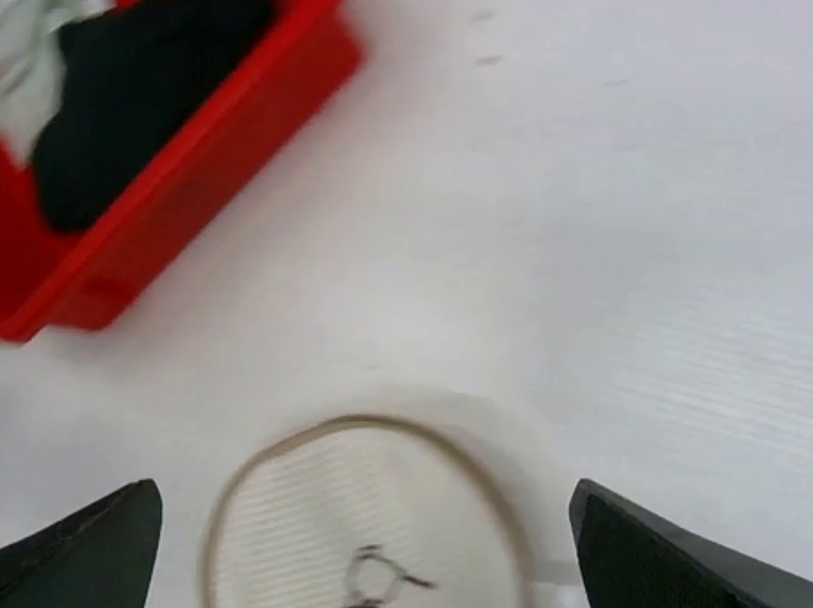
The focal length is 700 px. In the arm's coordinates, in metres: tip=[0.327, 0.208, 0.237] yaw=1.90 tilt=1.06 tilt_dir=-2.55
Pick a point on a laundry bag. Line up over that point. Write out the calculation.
Laundry bag: at (367, 601)
Where the gripper would land: (552, 475)
Error right in the image ≈ -0.076 m
Error up in the image ≈ -0.058 m
Image right, in the arm's axes = (cos(yaw), sin(yaw)) = (cos(1.90), sin(1.90)) = (-0.323, 0.946)
Image up, in the arm's axes = (-sin(yaw), cos(yaw)) = (-0.946, -0.323)
Move = error right * image right + error up * image up = -0.076 * (-0.323, 0.946) + (-0.058) * (-0.946, -0.323) = (0.079, -0.053) m
Target = tip + move = (0.327, 0.208) + (0.079, -0.053) = (0.406, 0.155) m
Length of the move = sqrt(0.079^2 + (-0.053)^2) = 0.095 m
Lined up before the move (within 0.02 m)? 0.095 >= 0.02, so no
